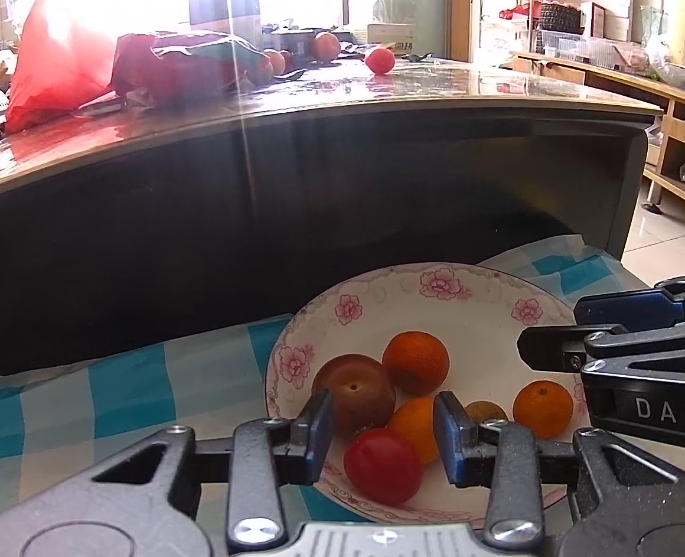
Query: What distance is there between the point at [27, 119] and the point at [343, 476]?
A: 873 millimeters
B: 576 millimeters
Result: B
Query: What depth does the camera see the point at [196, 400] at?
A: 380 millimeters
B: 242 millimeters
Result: B
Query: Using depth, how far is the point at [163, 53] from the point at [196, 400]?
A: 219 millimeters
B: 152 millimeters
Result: A
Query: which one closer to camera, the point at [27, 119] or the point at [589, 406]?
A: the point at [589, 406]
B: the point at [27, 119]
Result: A
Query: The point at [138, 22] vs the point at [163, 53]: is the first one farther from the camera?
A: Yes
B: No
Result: A
